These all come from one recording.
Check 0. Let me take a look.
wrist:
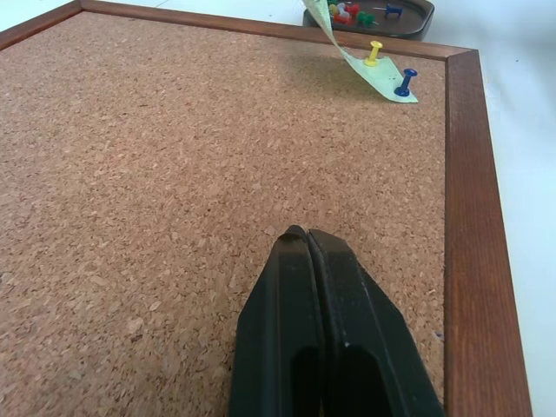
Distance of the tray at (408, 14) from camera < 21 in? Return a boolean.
True
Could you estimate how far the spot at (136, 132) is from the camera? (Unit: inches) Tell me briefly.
Estimated at 5.9 in.
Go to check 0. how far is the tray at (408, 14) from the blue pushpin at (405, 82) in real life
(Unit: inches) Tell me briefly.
Just about 4.8 in.
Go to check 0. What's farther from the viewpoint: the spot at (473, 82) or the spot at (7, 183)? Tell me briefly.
The farther one is the spot at (473, 82).
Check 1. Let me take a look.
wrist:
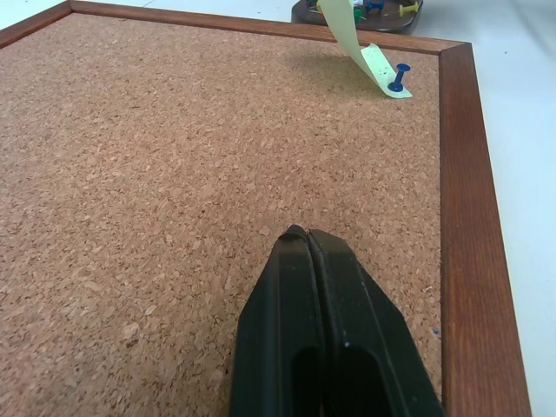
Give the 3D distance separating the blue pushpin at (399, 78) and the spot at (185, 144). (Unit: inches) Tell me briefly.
approx 4.3 in
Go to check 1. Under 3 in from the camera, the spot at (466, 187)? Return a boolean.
False
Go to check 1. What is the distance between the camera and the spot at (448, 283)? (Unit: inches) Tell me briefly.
It's roughly 3.9 in from the lens.
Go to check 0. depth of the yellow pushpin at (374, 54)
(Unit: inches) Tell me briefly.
Roughly 7.7 in from the viewpoint.
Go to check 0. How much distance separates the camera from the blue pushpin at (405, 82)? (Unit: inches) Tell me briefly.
It's about 6.7 in away.
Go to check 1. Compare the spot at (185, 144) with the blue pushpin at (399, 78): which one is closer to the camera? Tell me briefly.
The spot at (185, 144) is closer.
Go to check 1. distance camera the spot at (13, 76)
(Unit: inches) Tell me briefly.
It's roughly 7.3 in from the lens.
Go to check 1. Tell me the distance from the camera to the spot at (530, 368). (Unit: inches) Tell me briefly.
Somewhere near 3.7 in.
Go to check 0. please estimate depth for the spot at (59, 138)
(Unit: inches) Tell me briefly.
I'd estimate 5.8 in.
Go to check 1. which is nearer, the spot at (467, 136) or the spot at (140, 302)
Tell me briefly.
The nearer one is the spot at (140, 302).
